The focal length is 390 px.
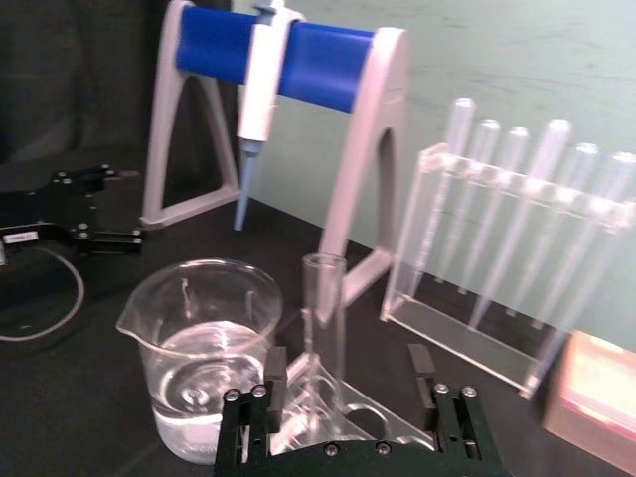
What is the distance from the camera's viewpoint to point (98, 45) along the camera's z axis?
681 mm

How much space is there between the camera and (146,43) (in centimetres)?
72.9

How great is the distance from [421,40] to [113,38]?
21.36 inches

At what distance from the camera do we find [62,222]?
0.33 metres

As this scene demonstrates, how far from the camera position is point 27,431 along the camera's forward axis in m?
0.29

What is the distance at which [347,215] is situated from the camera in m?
0.35

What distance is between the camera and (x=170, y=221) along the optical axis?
1.790 feet

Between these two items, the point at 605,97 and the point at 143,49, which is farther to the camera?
the point at 143,49

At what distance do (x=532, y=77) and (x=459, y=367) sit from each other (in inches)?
18.80

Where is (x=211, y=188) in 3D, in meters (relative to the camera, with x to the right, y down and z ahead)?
(-0.181, -0.087, 0.665)

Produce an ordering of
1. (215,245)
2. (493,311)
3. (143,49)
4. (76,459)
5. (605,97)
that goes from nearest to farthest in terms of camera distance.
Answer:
1. (76,459)
2. (493,311)
3. (215,245)
4. (605,97)
5. (143,49)

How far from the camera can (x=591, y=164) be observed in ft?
1.98

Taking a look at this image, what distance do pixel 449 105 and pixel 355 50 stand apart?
411mm

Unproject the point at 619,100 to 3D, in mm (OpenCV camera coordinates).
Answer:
(430, -197, 552)

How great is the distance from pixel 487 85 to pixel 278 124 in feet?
1.51

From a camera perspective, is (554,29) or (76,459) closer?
(76,459)

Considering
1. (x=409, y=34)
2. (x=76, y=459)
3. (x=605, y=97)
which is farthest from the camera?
(x=409, y=34)

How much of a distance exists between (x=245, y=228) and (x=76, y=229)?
0.844 feet

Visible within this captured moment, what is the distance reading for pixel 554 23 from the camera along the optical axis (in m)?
0.56

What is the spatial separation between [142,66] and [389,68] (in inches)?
24.02

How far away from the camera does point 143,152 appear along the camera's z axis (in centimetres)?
76.0

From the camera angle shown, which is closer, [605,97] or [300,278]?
[300,278]

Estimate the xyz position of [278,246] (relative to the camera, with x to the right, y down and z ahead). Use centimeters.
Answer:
(-5.2, 1.1, 53.2)
